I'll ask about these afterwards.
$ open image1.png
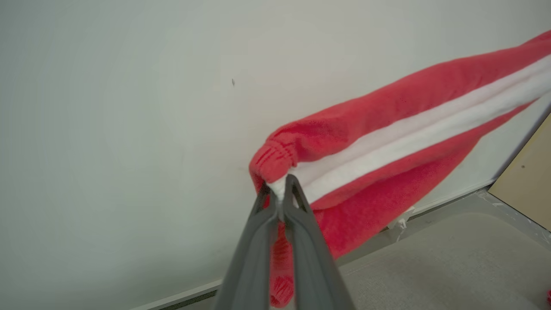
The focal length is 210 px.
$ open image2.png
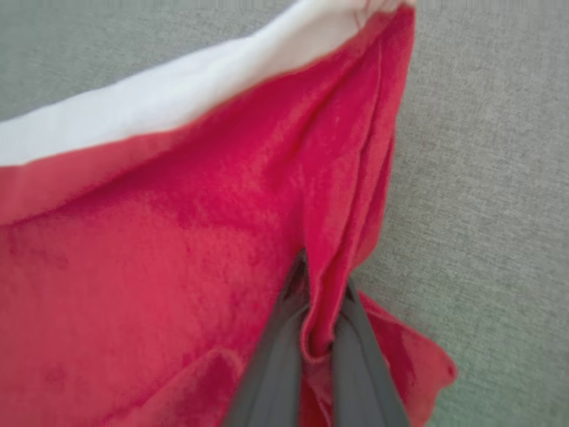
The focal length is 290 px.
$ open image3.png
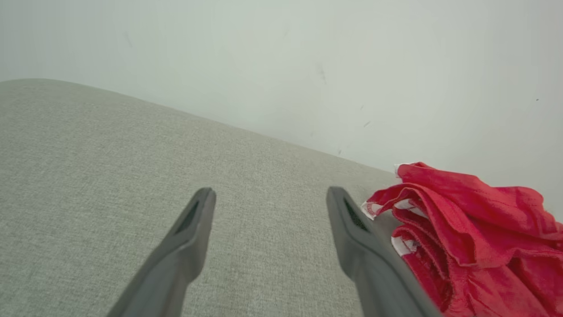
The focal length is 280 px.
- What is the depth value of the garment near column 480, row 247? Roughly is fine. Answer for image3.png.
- 0.21 m
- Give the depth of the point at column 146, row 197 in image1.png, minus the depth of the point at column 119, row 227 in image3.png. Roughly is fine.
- 0.08 m
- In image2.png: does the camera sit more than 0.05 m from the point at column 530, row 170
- Yes
